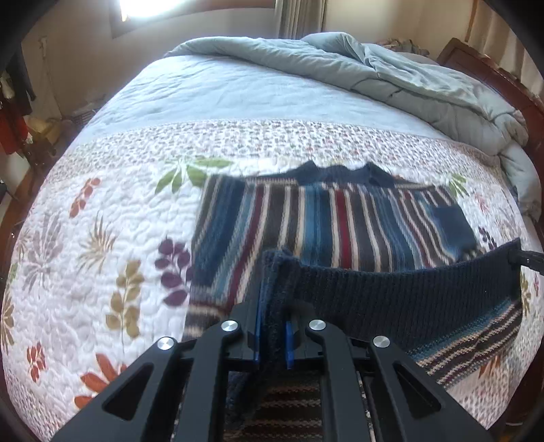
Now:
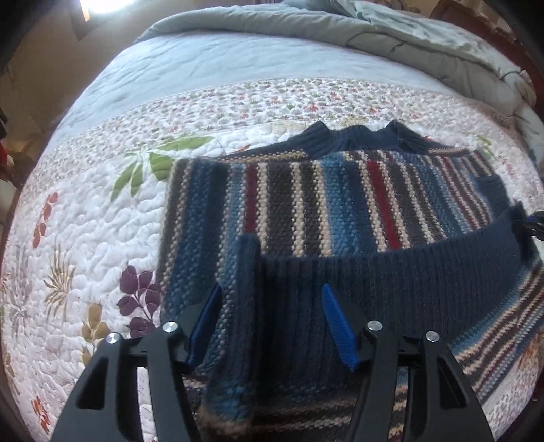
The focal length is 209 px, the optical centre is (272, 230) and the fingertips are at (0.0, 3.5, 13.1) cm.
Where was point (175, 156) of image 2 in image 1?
[207, 171]
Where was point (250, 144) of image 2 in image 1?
[260, 171]
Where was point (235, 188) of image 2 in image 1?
[248, 198]
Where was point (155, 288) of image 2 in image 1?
[186, 254]
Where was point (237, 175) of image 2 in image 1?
[250, 190]
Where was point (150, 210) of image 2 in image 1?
[186, 205]
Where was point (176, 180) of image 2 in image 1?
[209, 190]
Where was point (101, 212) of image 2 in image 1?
[145, 200]
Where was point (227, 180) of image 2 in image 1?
[244, 192]
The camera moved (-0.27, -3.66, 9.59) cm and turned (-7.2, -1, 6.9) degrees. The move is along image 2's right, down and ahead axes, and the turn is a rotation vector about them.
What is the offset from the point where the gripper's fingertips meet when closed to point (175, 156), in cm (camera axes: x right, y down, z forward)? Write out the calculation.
In image 1: (207, 171)
Lens distortion: too large to triangulate
Estimated depth: about 21.5 cm
Right of the camera: about -11.2 cm
Down from the camera: about -8.6 cm
From the fingertips = (right, down, depth) - fingertips = (-11.2, -8.6, 21.5) - (0.0, 3.5, 13.1) = (-11.2, -12.1, 8.4) cm
Would the fingertips close on that exact spot? no
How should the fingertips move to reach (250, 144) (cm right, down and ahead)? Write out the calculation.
In image 1: (260, 171)
Lens distortion: small
With the camera's turn undone = (260, 171) rotated by (7.2, 1, -6.9) degrees = (254, 143)
Shift in x = 254 - 250 = 4 px, too small to triangulate
Estimated depth: about 22.5 cm
Right of the camera: about -2.5 cm
Down from the camera: about -9.9 cm
From the fingertips = (right, down, depth) - fingertips = (-2.5, -9.9, 22.5) - (0.0, 3.5, 13.1) = (-2.5, -13.4, 9.4) cm
Would the fingertips close on that exact spot? no
